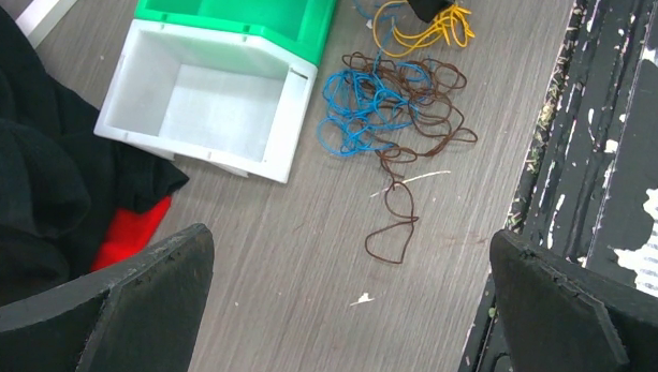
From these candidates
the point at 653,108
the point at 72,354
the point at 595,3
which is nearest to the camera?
the point at 72,354

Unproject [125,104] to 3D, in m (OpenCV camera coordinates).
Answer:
(-0.197, -0.079, 0.460)

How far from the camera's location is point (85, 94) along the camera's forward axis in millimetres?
555

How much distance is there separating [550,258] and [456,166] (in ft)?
1.101

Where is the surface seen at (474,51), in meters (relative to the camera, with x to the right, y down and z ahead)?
(0.145, -0.133, 0.449)

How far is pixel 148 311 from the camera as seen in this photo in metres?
0.106

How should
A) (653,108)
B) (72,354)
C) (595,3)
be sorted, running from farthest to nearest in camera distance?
(595,3) → (653,108) → (72,354)

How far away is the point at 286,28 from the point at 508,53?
0.767ft

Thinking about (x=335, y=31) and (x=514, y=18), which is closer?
(x=514, y=18)

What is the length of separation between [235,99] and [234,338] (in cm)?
24.6

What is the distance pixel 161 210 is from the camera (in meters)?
0.495

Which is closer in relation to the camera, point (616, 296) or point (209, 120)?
point (616, 296)

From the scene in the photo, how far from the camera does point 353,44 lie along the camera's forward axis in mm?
483

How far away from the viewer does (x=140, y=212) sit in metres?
0.488

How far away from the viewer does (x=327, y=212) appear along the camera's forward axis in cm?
45.7

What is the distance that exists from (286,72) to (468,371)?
0.328m

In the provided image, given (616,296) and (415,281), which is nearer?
(616,296)

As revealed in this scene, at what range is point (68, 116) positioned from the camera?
535mm

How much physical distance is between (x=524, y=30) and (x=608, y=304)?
42.6 centimetres

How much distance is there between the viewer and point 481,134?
0.433 m

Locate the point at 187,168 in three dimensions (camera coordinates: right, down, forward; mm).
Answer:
(-150, -18, 504)

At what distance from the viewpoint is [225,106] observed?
50.5 cm

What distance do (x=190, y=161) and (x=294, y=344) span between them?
220mm
